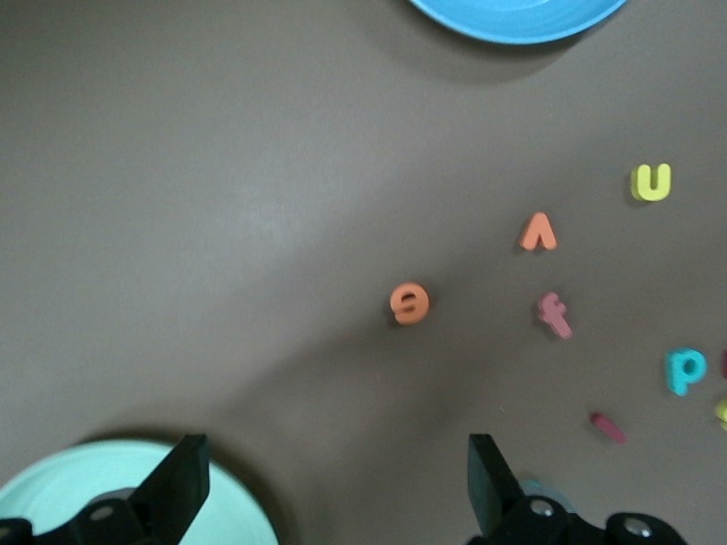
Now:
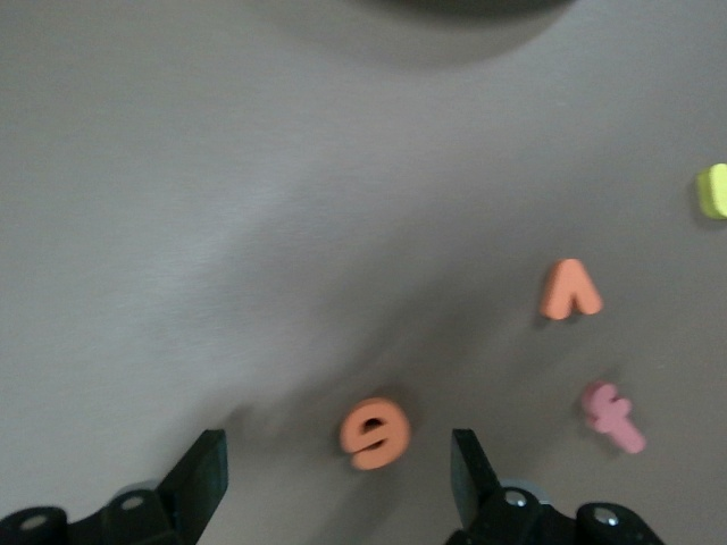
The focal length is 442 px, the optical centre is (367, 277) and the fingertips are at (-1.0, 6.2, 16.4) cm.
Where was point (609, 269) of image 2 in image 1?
[565, 223]
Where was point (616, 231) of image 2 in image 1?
[573, 199]
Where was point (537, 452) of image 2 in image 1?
[505, 330]
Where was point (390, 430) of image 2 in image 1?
[417, 302]
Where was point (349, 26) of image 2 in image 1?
[423, 52]
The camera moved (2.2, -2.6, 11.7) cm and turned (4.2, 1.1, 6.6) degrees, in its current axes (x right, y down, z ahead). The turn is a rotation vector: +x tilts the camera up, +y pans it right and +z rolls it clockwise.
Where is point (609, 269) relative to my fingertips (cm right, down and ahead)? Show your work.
Same point in image 1: (565, 223)
Lens distortion: small
Without the rotation = (565, 223) rotated by (-4.2, -1.1, -6.6) degrees = (548, 234)
Disparity in x = 548 - 609 = -61 px
Pixels from centre = 548 - 367 = 181 px
Depth = (focal length × move right - pixels from centre × move ahead) / disparity = (442 × 2.2 - 181 × 11.7) / (-61) = (972.4 - 2117.7) / (-61) = -1145.3 / (-61) = 18.8 cm
Right of the camera ≈ 10.4 cm
Down from the camera ≈ -0.3 cm
From the fingertips = (right, down, depth) - fingertips = (10.4, -0.3, 18.8) - (-1.0, 6.2, 16.4) = (11.4, -6.5, 2.4) cm
Between the fingers? no
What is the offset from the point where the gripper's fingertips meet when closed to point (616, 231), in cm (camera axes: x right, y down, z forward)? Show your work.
Same point in image 1: (573, 199)
Lens distortion: small
Without the rotation = (573, 199) rotated by (-4.2, -1.1, -6.6) degrees = (552, 210)
Disparity in x = 552 - 616 = -64 px
Pixels from centre = 552 - 367 = 185 px
Depth = (focal length × move right - pixels from centre × move ahead) / disparity = (442 × 2.2 - 185 × 11.7) / (-64) = (972.4 - 2164.5) / (-64) = -1192.1 / (-64) = 18.6 cm
Right of the camera = (x - centre x) × depth / focal length = (616 - 367) × 18.6 / 442 = 10.5 cm
Down from the camera = (y - centre y) × depth / focal length = (231 - 277) × 18.6 / 442 = -1.9 cm
From the fingertips = (right, down, depth) - fingertips = (10.5, -1.9, 18.6) - (-1.0, 6.2, 16.4) = (11.5, -8.1, 2.2) cm
Between the fingers? no
